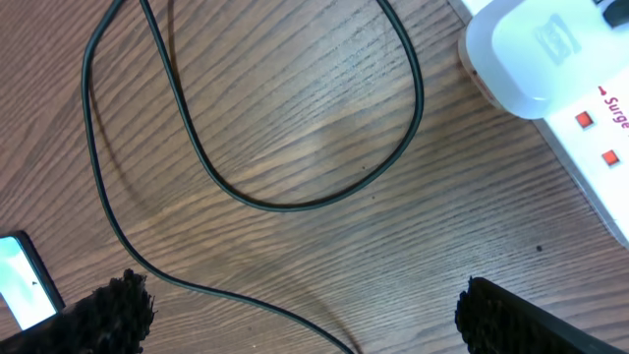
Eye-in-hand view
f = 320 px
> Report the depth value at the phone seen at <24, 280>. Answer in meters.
Maybe 0.325 m.
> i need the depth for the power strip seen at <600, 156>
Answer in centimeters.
Close to 14.8 cm.
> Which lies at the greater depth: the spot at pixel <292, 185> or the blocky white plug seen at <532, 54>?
The spot at pixel <292, 185> is further.
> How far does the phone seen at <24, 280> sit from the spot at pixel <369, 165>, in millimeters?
Somewhere around 372 mm.
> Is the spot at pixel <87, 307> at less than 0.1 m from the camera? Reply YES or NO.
YES
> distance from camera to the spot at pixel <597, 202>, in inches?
About 6.3 in from the camera.
